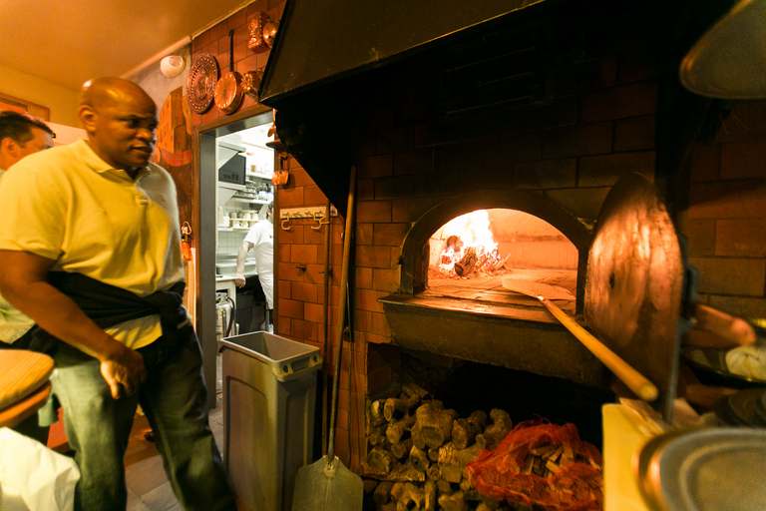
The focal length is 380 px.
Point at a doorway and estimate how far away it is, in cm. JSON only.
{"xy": [215, 216], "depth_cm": 266.9}
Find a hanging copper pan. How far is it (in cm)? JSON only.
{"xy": [229, 84], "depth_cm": 231.2}
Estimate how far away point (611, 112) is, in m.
1.311
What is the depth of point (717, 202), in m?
1.183
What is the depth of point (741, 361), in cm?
98.5
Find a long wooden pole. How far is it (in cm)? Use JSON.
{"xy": [341, 306], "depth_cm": 178.5}
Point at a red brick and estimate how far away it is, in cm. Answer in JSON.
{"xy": [614, 168], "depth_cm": 129.8}
